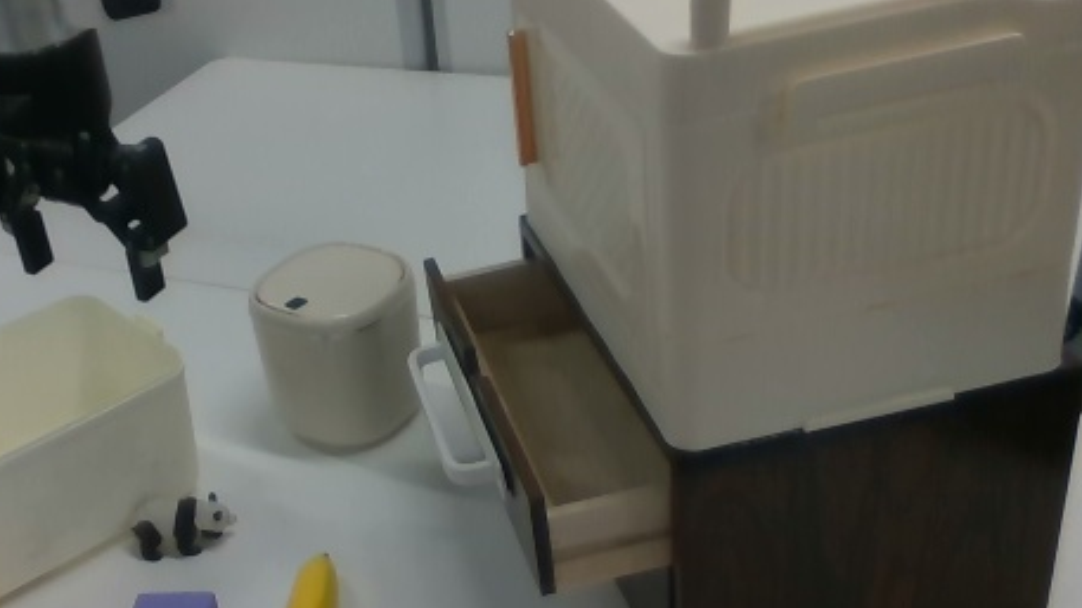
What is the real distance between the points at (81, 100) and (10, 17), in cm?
6.5
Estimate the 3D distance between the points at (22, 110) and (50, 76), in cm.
2.6
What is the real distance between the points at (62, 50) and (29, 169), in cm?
8.1
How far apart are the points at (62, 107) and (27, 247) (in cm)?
13.5
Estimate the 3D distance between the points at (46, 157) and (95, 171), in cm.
3.7
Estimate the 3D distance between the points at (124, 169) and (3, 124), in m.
0.07
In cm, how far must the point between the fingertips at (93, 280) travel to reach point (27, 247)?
4.8
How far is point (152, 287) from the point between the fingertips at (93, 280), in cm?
5.6
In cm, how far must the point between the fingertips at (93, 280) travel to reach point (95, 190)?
8.0
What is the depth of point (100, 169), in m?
0.83
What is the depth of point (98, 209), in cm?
84.2
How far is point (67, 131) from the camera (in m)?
0.81
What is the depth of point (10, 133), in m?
0.81
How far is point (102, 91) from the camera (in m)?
0.82
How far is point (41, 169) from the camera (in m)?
0.86
